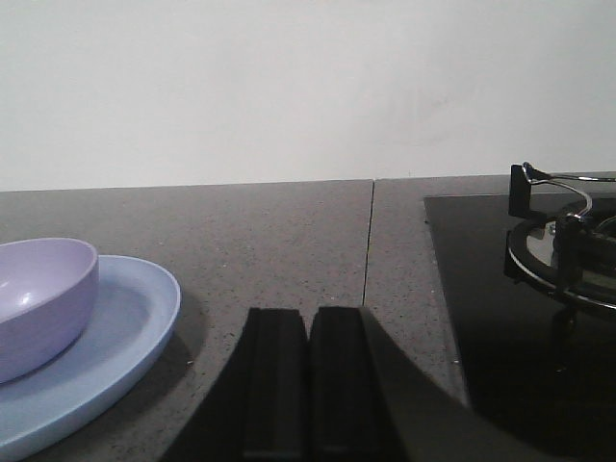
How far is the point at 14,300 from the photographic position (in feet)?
1.168

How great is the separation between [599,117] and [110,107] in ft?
2.139

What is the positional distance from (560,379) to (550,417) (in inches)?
1.26

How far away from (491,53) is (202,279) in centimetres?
44.0

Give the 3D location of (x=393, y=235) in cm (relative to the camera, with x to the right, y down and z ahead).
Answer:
(8.5, 2.0, 47.9)

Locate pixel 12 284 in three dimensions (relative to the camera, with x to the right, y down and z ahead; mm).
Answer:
(-222, 52, 358)

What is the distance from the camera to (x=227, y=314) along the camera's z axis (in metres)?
0.361

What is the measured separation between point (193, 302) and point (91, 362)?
3.60 inches

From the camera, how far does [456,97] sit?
61.3 centimetres

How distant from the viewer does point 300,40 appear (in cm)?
61.9

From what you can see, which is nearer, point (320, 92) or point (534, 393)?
point (534, 393)

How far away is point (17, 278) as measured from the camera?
0.360 metres

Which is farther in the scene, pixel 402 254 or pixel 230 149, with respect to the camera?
pixel 230 149

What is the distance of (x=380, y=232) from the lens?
1.607 feet

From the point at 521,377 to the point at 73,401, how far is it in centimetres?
25.1

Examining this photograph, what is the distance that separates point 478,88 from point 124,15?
0.474 m

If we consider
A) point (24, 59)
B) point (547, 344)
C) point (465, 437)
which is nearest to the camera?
point (465, 437)

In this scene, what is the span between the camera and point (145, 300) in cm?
36.4

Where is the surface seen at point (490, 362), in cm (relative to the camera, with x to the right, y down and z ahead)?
(10.6, 8.6, 28.0)

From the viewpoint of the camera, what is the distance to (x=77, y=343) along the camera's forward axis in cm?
32.7

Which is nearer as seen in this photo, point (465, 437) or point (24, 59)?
point (465, 437)

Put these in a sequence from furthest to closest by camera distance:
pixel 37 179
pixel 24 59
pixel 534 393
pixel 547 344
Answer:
pixel 37 179, pixel 24 59, pixel 547 344, pixel 534 393

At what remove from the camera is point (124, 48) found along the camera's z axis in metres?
0.658
